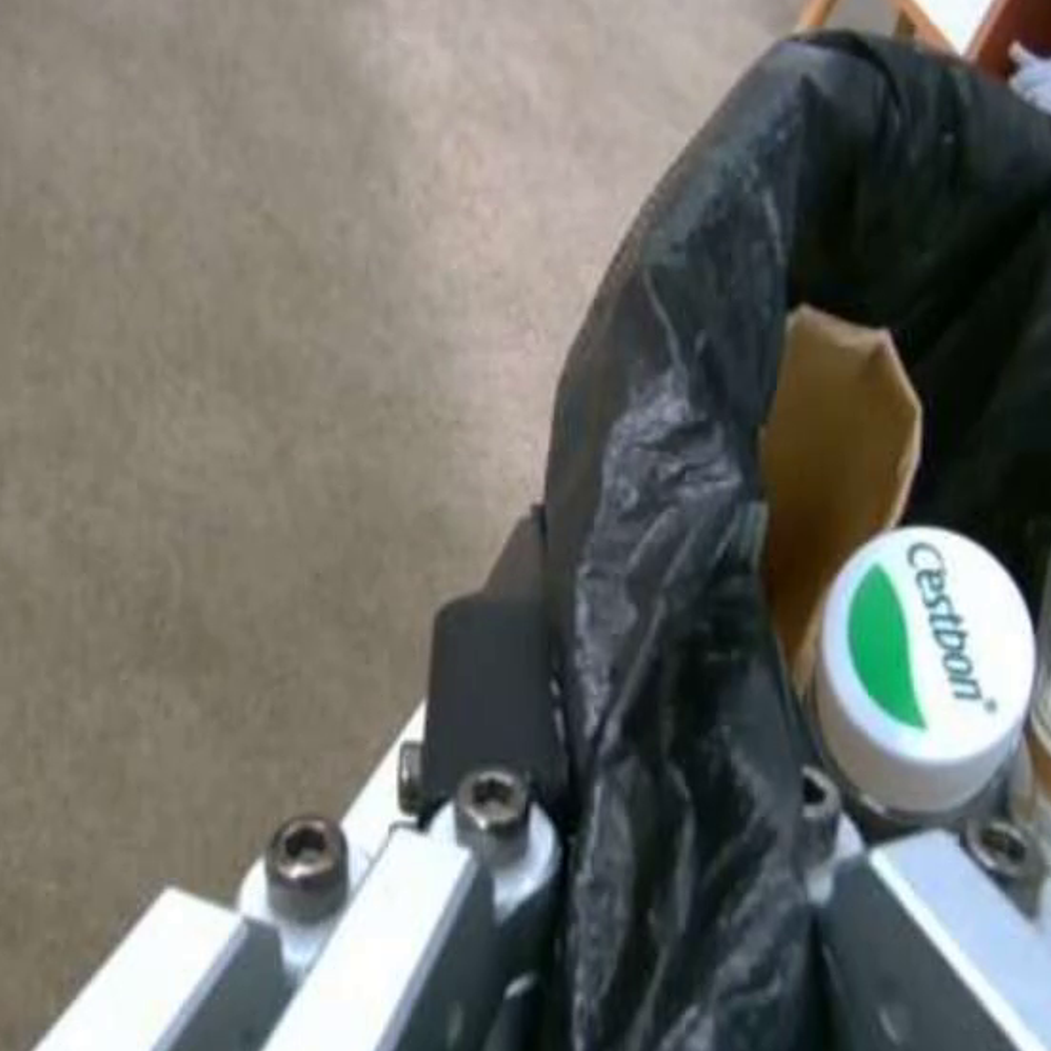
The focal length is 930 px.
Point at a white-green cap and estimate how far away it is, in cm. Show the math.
Position in the image: (922, 663)
Opposite edges: (810, 674), (1034, 674)
Size in pixels = 1034 - 810 = 224 px
Actual size: about 2.9 cm
Depth = focal length * actual size / size in pixels = 930 * 2.9 / 224 = 12.0 cm
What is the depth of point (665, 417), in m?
0.11
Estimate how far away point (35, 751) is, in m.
0.47
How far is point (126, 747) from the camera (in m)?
0.49
